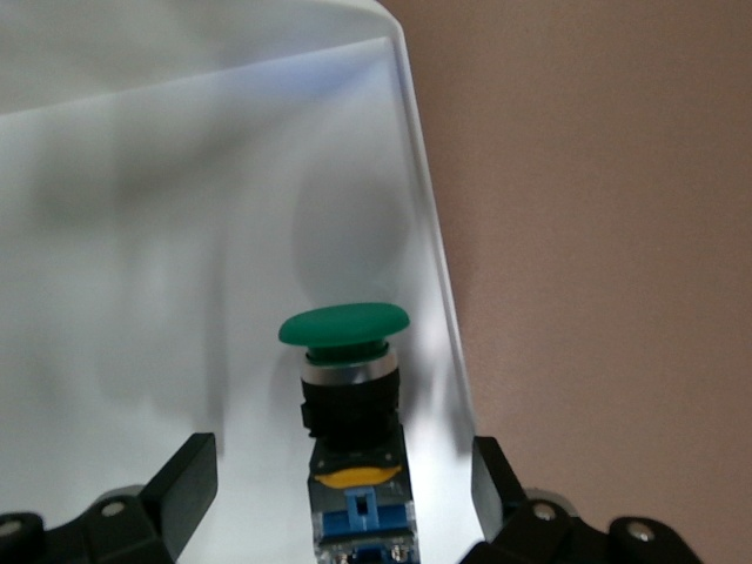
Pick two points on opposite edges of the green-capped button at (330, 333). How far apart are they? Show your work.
Real span ~ 3.7 cm
Endpoints: (279, 338), (403, 328)
Apparent span = sqrt((403 - 279)**2 + (338 - 328)**2) = 124 px
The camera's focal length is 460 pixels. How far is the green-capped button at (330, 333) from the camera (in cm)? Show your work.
Distance = focal length * real span / apparent span = 460 * 3.7 / 124 = 13.7 cm
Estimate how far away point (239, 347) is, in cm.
16.2
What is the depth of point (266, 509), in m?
0.166
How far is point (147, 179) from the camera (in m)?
0.158
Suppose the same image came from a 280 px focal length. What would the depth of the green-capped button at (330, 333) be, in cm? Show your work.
Distance = focal length * real span / apparent span = 280 * 3.7 / 124 = 8.4 cm
